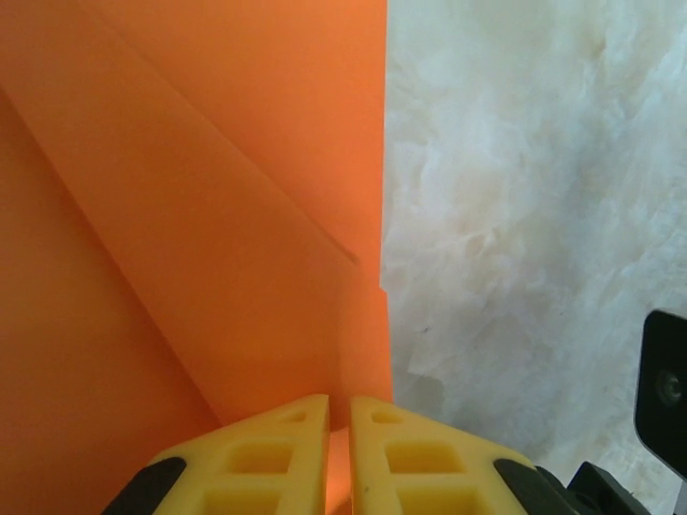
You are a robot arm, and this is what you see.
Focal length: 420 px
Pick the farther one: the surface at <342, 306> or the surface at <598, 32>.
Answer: The surface at <598, 32>.
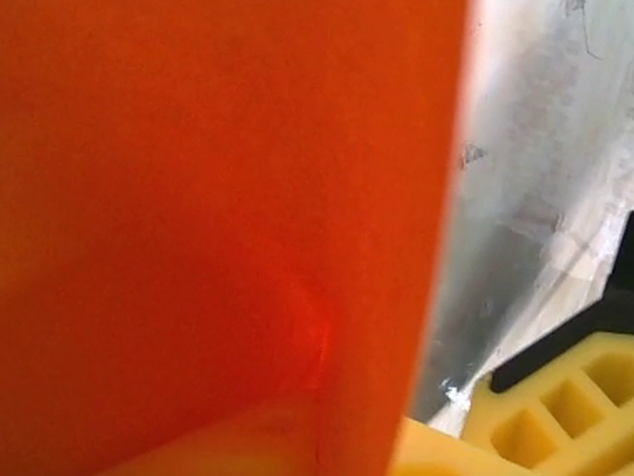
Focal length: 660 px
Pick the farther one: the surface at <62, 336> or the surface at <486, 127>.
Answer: The surface at <486, 127>.
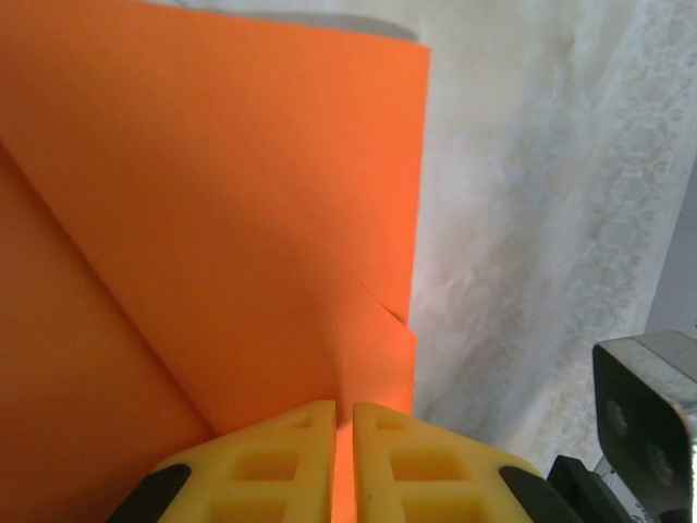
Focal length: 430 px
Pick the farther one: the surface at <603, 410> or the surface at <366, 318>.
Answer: The surface at <603, 410>.
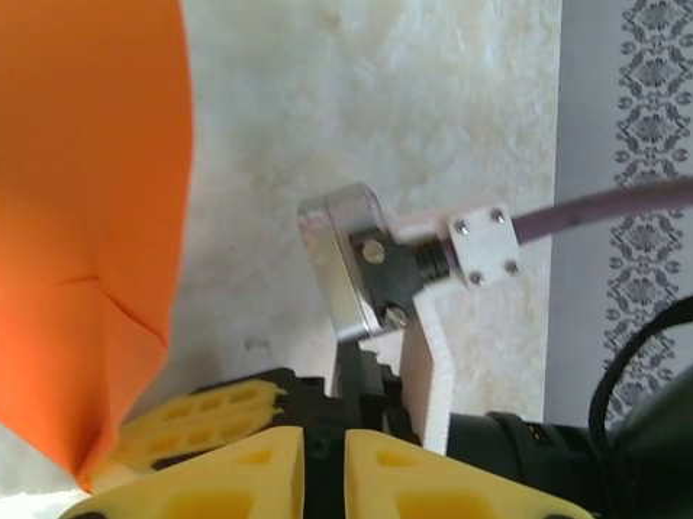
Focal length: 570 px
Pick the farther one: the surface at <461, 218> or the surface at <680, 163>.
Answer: The surface at <680, 163>.
